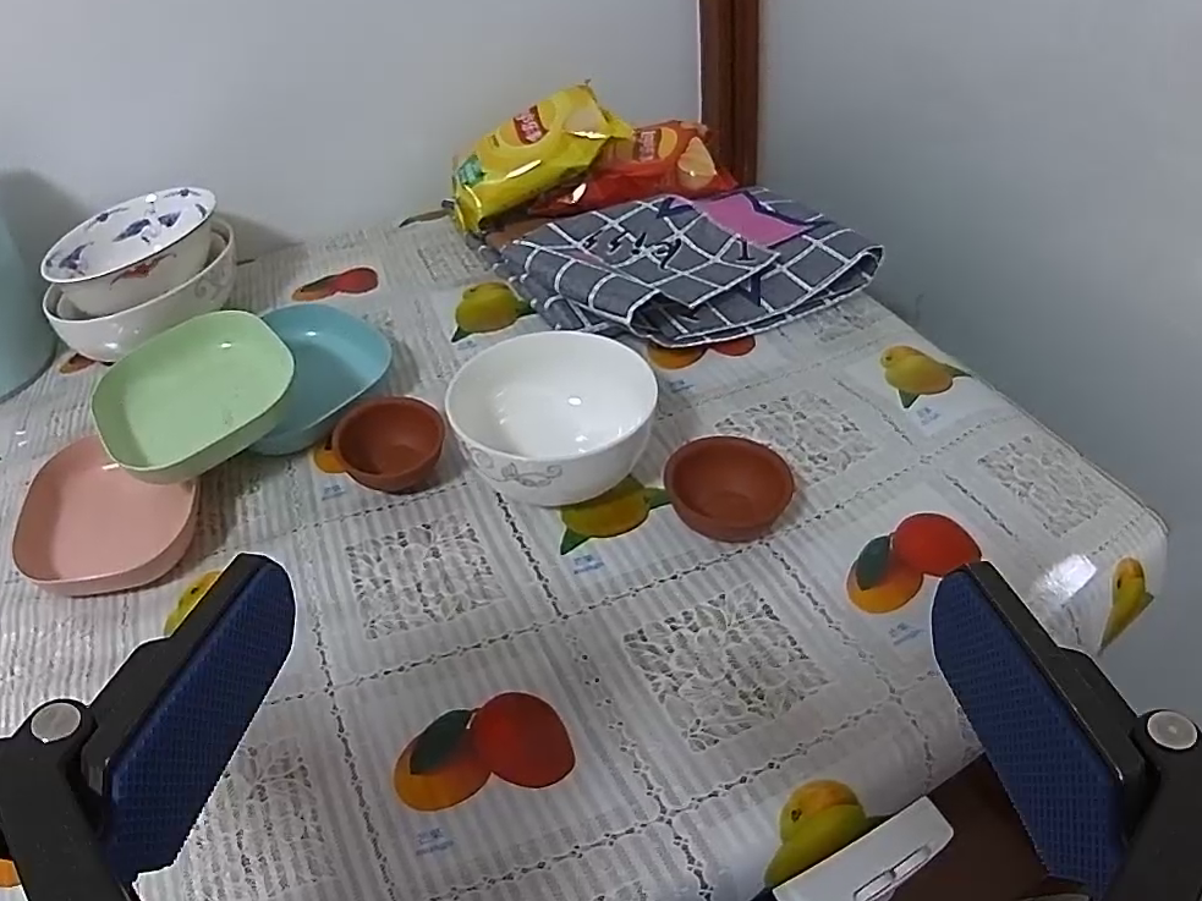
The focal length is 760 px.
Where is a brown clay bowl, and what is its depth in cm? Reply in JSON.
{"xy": [731, 488], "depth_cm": 42.7}
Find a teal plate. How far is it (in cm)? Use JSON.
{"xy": [344, 356], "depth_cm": 54.8}
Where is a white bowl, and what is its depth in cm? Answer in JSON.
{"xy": [548, 411], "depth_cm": 47.9}
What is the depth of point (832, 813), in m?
0.279
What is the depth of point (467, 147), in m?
0.801
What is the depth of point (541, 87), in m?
0.809
